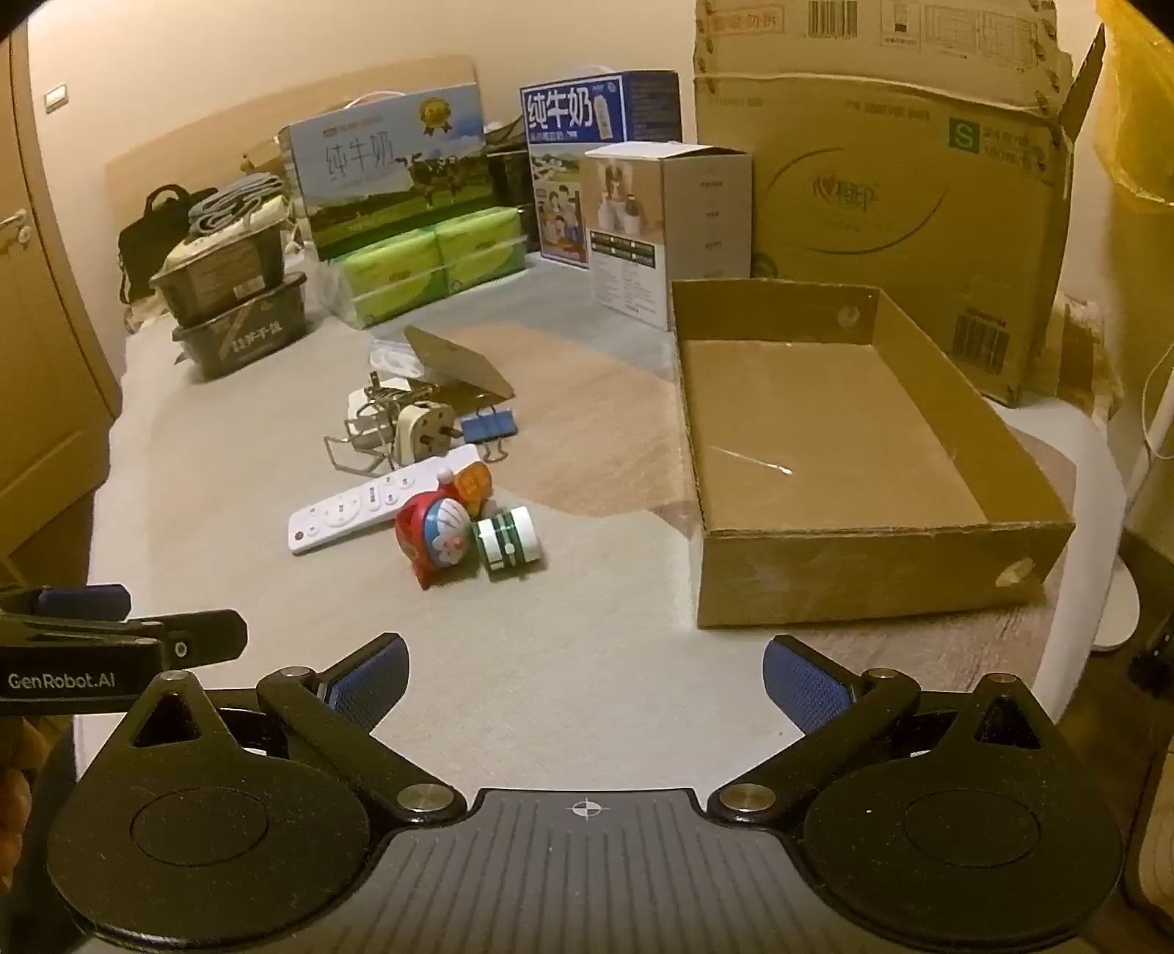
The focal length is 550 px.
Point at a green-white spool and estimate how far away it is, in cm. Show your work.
Position in the image: (508, 541)
Edge pixels: (477, 553), (535, 530)
Size in the image = sqrt((535 - 477)**2 + (553 - 530)**2) = 62 px
Physical size ~ 3.4 cm
Depth = focal length * physical size / size in the image = 550 * 3.4 / 62 = 30.2 cm
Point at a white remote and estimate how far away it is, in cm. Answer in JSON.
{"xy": [382, 497], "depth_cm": 35.1}
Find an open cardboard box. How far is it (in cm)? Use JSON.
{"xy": [830, 441], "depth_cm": 37.4}
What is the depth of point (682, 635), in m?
0.269
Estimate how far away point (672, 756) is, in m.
0.221
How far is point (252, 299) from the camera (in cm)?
58.6
